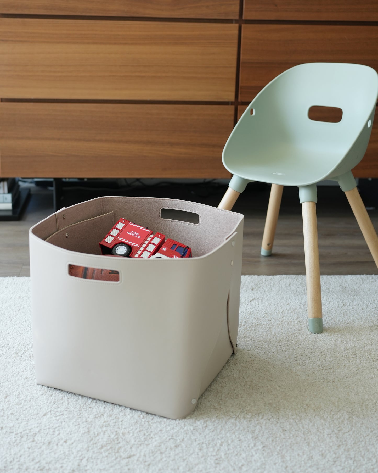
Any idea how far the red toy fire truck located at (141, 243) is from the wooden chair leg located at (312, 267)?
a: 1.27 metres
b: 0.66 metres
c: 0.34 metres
c: 0.34 metres
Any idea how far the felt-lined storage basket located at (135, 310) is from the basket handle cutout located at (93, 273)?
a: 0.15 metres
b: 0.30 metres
a: 0.15 metres
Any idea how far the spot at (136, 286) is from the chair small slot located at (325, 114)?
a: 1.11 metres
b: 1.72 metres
a: 1.11 metres
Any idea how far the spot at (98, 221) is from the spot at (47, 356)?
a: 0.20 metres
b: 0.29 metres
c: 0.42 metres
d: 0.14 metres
b: 0.29 metres
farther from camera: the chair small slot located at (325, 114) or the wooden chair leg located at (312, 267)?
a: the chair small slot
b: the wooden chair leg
a: the chair small slot
